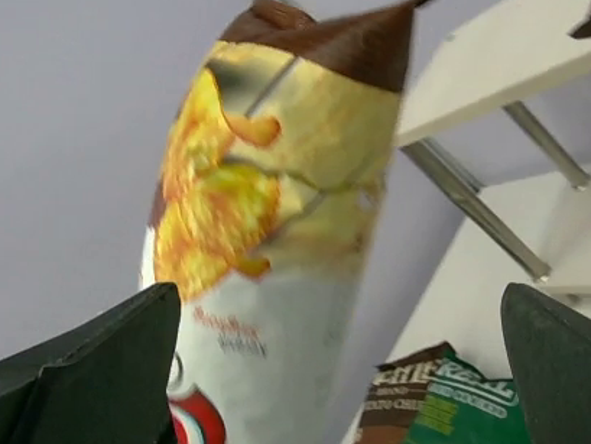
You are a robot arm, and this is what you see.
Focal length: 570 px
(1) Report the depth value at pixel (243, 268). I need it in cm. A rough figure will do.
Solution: About 23 cm from the camera.
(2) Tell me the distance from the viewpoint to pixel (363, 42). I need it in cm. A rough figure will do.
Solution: 21 cm, roughly.
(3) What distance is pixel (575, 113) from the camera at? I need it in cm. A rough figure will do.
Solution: Looks like 83 cm.
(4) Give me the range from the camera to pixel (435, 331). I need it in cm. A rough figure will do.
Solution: Depth: 93 cm.
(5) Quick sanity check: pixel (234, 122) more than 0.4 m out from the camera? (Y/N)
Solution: N.
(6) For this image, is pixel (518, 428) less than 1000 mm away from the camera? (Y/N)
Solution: Y.
